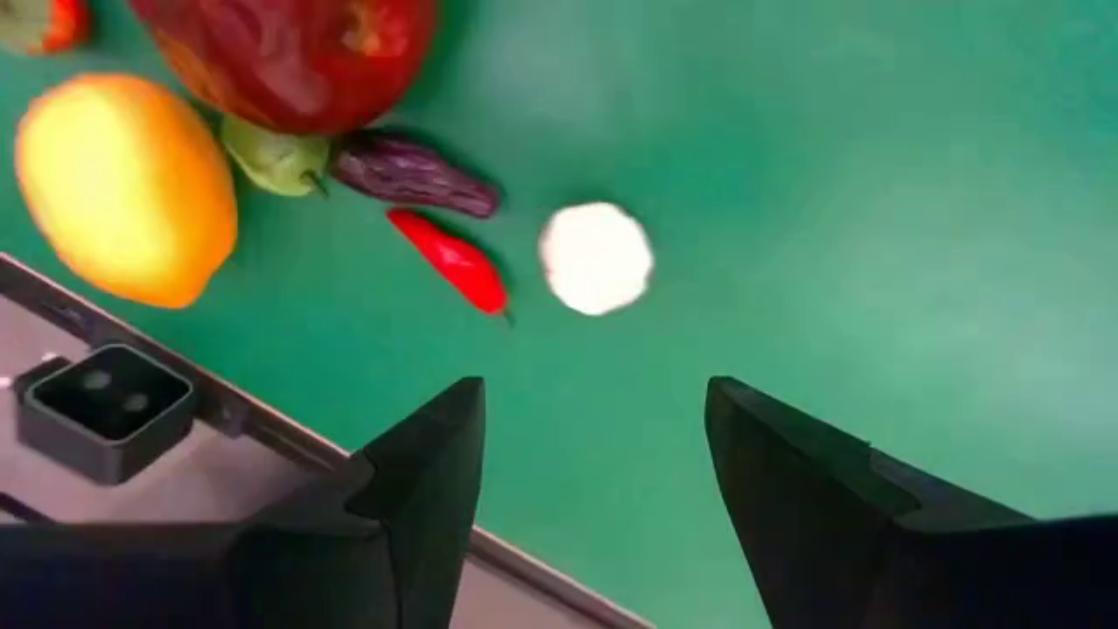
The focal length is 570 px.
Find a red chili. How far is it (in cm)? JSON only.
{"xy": [456, 259], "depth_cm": 20.2}
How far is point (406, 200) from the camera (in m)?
0.193
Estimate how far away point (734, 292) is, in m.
0.204
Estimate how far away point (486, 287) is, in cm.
20.5
